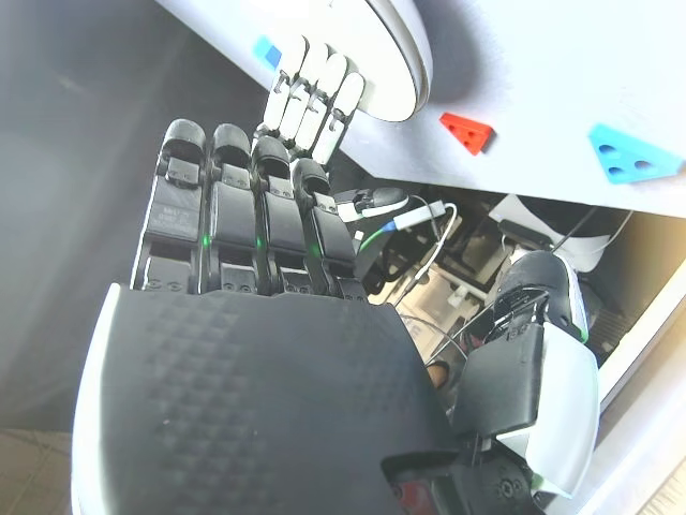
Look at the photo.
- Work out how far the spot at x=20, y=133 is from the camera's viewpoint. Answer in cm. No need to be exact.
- 65cm
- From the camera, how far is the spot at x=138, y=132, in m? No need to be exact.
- 0.75m
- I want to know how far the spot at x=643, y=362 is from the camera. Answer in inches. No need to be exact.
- 18in
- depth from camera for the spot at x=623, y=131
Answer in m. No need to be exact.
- 0.21m
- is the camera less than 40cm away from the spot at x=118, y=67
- No
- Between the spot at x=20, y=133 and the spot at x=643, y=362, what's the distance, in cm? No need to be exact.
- 111cm
